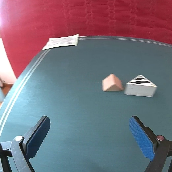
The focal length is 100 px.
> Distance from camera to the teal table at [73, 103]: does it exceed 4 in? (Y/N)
Y
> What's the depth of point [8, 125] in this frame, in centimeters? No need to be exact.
The depth of point [8, 125] is 16 cm.
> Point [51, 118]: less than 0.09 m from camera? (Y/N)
N
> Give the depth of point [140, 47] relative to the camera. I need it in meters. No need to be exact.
From the lens, point [140, 47] is about 0.32 m away.
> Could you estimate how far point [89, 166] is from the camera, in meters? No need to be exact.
In camera coordinates, point [89, 166] has a depth of 0.11 m.
